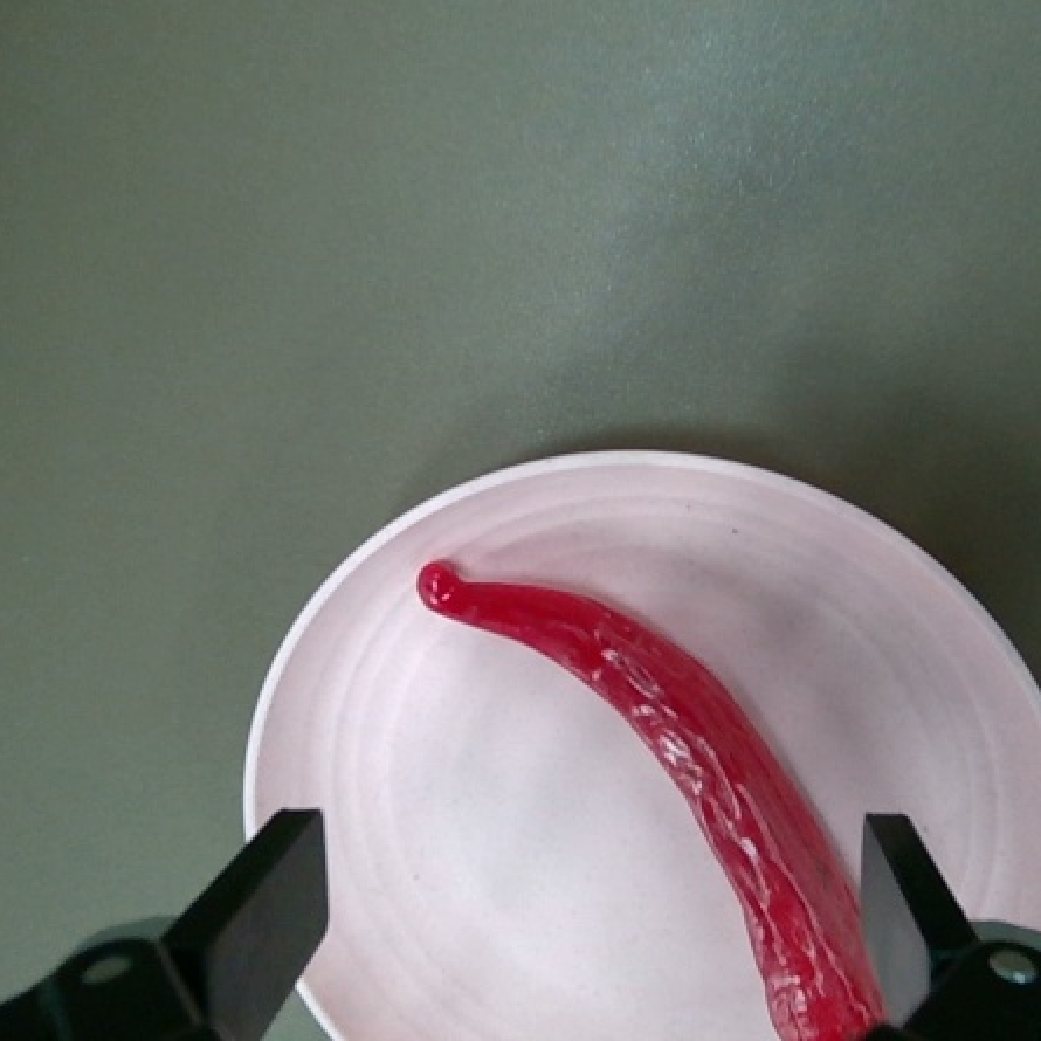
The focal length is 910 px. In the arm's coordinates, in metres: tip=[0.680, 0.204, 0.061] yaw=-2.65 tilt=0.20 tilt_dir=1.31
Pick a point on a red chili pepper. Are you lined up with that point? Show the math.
Red chili pepper: pixel (672, 738)
Where the gripper would land: (639, 709)
Error right in the picture ≈ 0.008 m
Error up in the picture ≈ -0.006 m
Picture right, in the arm's axes = (cos(yaw), sin(yaw)) = (cos(-2.65), sin(-2.65)) = (-0.882, -0.472)
Picture up, in the arm's axes = (-sin(yaw), cos(yaw)) = (0.472, -0.882)
Move = error right · picture right + error up · picture up = 0.008 · (-0.882, -0.472) + (-0.006) · (0.472, -0.882) = (-0.010, 0.002) m
Goal = tip + move = (0.680, 0.204) + (-0.010, 0.002) = (0.670, 0.206) m
Length of the move = √((-0.010)² + 0.002²) = 0.010 m
Lined up (within 0.02 m)? 0.010 < 0.02, so yes
